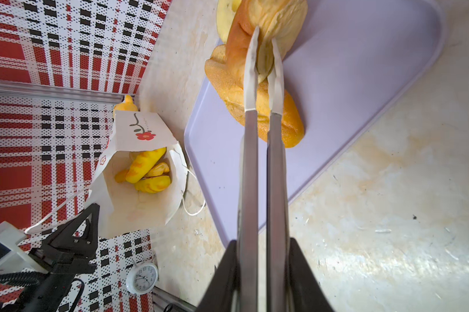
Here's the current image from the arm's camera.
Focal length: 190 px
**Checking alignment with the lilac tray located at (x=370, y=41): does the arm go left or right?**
right

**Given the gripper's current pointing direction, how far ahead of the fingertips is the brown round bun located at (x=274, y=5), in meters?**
0.104

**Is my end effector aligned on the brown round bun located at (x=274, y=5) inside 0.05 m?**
no

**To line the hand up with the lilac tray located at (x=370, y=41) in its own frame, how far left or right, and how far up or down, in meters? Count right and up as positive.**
(0.100, 0.086)

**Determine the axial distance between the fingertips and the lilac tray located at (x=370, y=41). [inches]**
5.1

